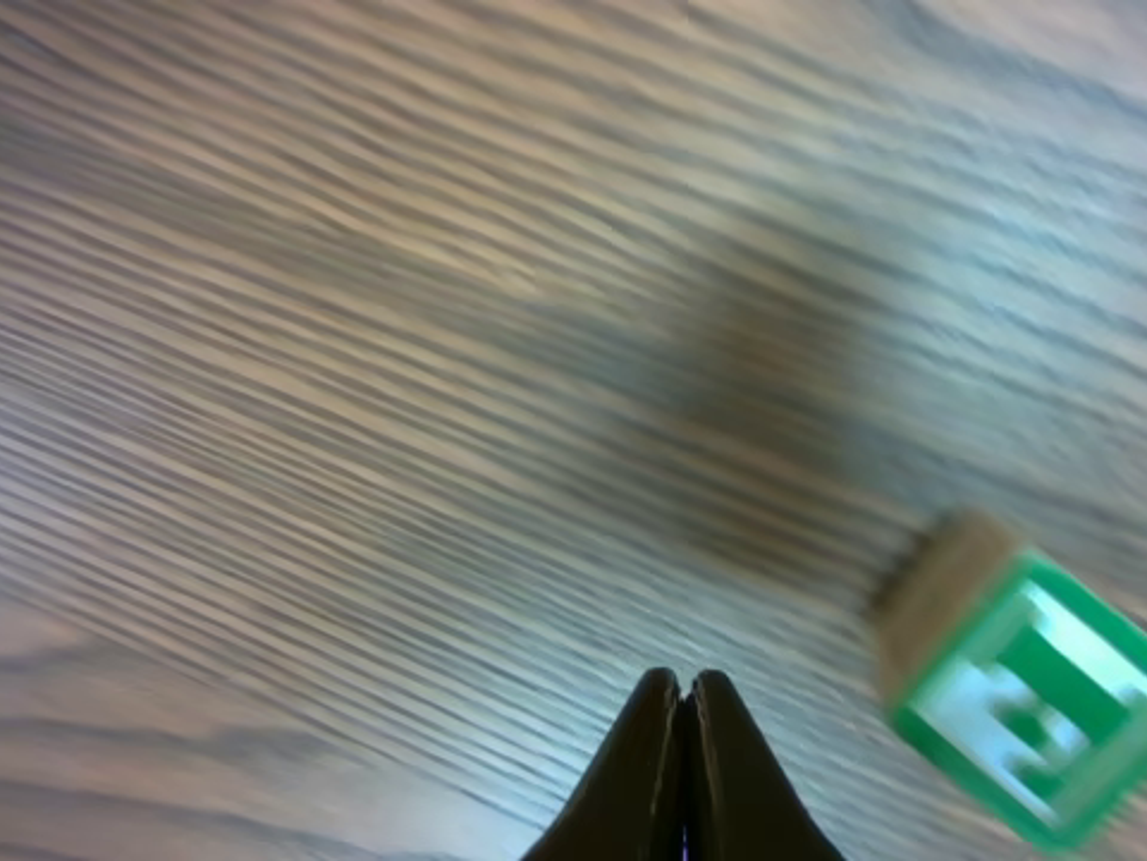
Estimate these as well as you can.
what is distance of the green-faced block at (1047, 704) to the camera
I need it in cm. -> ~9.4 cm
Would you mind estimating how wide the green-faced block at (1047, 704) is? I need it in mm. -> ~28 mm
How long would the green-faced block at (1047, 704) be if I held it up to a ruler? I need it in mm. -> ~41 mm
